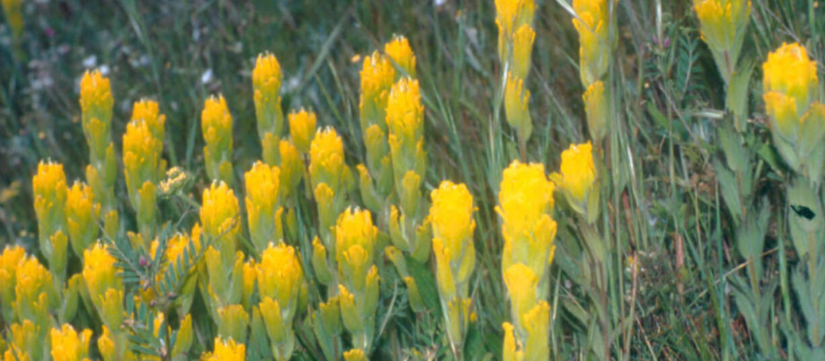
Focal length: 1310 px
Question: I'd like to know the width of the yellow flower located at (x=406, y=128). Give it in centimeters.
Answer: 2.4 centimeters

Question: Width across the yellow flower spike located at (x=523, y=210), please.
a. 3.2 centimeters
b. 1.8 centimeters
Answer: a. 3.2 centimeters

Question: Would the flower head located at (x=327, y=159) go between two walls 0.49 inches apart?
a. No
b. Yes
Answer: a. No

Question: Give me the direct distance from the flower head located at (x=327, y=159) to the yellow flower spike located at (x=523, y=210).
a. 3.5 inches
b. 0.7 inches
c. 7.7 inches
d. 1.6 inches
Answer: c. 7.7 inches

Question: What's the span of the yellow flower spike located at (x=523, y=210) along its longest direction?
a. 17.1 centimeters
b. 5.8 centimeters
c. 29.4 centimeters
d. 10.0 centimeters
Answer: b. 5.8 centimeters

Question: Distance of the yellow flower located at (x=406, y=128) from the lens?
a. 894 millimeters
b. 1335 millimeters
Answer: a. 894 millimeters

